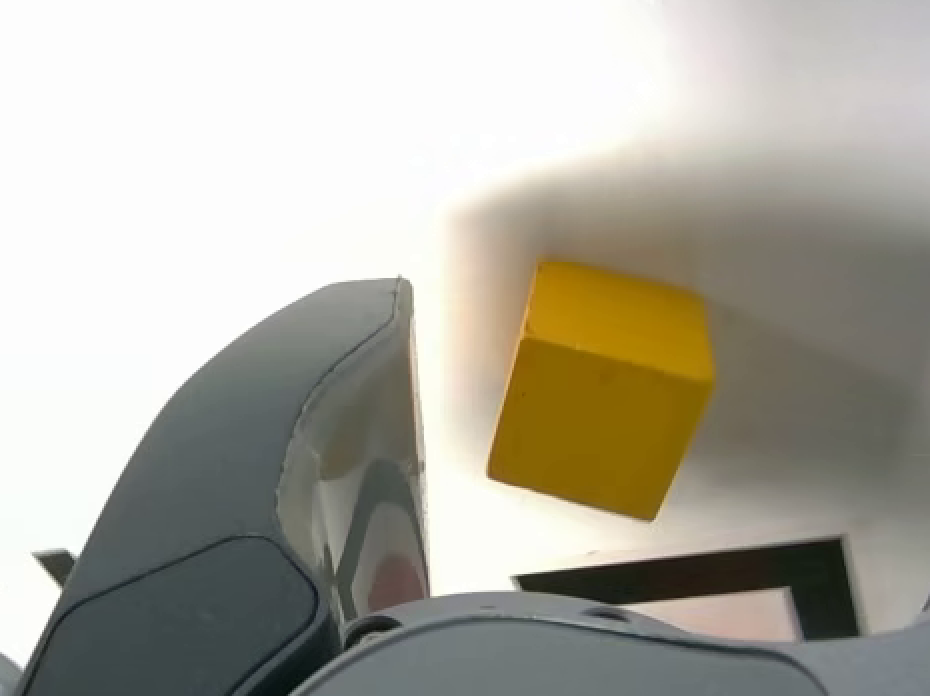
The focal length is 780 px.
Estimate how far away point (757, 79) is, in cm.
16.1
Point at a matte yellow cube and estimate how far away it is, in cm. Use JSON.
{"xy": [603, 385], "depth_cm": 16.3}
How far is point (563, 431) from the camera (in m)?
0.170
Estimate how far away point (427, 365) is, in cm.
21.9
